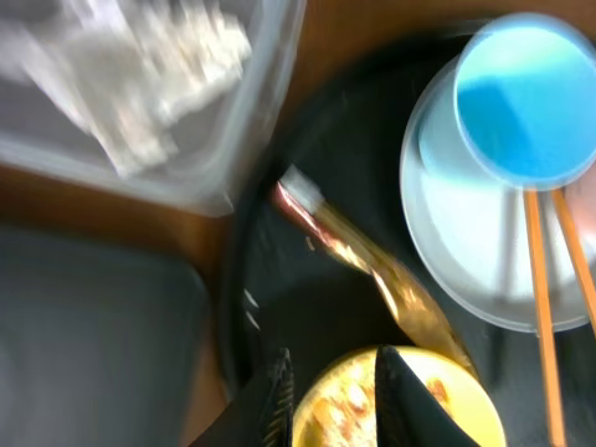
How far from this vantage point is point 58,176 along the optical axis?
25.2cm

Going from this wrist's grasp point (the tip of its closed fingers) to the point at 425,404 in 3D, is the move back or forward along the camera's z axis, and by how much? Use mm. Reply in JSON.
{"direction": "back", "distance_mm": 28}

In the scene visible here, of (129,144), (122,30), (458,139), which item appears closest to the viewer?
(458,139)

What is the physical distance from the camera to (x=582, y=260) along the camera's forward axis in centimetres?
24.0

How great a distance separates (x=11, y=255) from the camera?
0.246 meters

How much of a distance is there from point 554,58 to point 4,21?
0.306 m

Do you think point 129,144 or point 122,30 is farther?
point 122,30

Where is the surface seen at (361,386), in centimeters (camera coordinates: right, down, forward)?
(3.8, 9.7, 23.7)

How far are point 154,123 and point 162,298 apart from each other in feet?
0.339

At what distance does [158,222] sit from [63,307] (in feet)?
0.233

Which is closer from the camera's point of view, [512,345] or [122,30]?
[122,30]

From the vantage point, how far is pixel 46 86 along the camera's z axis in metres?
0.223

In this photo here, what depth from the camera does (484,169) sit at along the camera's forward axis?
6.91 inches

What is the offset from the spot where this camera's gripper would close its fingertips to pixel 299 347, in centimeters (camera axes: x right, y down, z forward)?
(-0.7, 4.4, 15.9)

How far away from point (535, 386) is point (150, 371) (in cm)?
25.0

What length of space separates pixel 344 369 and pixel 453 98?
0.159 m

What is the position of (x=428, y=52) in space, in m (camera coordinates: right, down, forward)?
(0.087, -0.113, 0.258)

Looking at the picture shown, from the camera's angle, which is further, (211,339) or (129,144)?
(211,339)

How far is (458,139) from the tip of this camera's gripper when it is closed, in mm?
128

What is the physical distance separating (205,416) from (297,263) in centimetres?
10.7

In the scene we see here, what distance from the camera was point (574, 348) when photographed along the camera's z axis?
261 millimetres

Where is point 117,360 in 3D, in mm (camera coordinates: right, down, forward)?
(-105, 81, 247)

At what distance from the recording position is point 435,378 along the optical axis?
0.214 m

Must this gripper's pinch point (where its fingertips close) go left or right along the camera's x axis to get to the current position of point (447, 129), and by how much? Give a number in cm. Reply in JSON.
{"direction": "right", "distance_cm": 6.4}

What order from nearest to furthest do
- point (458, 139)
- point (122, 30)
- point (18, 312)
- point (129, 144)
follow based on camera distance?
point (458, 139), point (129, 144), point (122, 30), point (18, 312)

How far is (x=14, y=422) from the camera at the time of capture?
0.794ft

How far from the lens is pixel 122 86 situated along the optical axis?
221 millimetres
